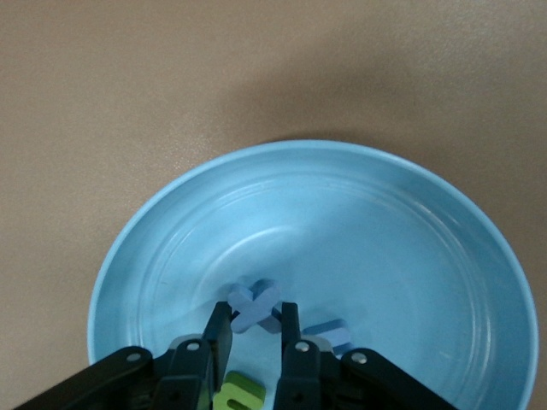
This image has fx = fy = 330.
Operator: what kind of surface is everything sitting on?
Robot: It's a plain, smooth tan or brown surface.
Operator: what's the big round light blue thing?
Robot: It's a shallow plate with a raised rim.
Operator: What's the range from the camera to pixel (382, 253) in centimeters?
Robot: 15.9
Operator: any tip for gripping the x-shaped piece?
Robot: Pinch gently across one arm.
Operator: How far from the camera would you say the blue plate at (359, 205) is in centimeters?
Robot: 15.2
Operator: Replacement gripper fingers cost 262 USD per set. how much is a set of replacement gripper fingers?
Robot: A set costs 262 USD.
